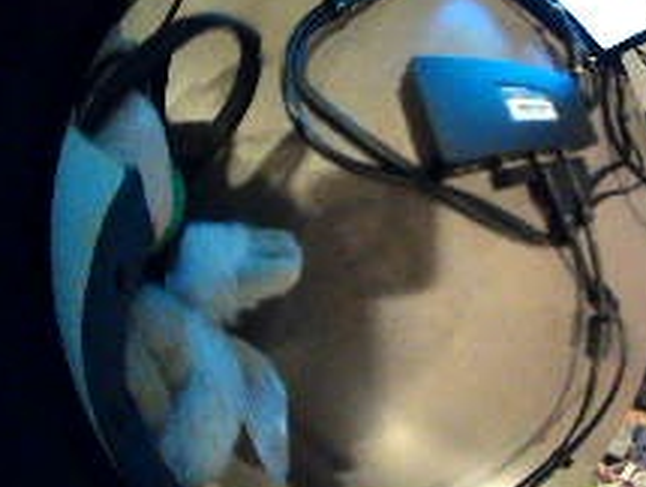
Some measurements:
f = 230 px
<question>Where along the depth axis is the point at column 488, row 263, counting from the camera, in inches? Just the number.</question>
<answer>2.7</answer>
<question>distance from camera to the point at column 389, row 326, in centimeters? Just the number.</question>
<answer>7.4</answer>
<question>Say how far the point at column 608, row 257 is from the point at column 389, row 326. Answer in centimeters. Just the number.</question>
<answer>13.7</answer>
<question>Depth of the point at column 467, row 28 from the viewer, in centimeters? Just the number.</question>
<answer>6.8</answer>
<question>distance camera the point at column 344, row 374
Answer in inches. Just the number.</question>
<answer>3.0</answer>
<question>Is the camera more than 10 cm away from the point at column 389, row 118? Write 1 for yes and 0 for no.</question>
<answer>0</answer>
